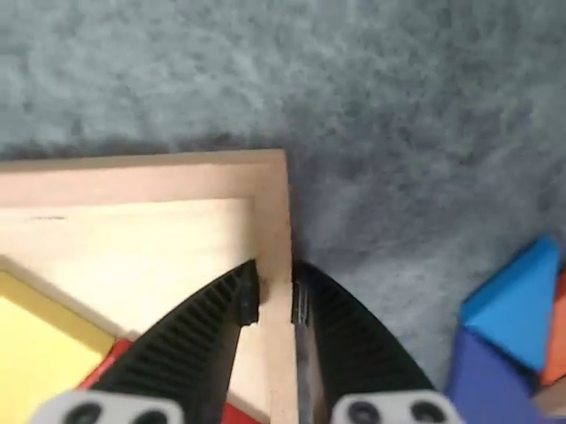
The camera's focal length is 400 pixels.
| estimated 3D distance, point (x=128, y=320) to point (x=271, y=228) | 2.4 inches |
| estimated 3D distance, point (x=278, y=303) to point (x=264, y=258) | 0.6 inches |
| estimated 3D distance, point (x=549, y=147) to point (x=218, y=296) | 3.8 inches |
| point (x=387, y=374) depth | 3.3 inches |
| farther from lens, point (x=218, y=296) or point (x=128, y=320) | Point (x=128, y=320) |
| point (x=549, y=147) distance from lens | 4.1 inches |
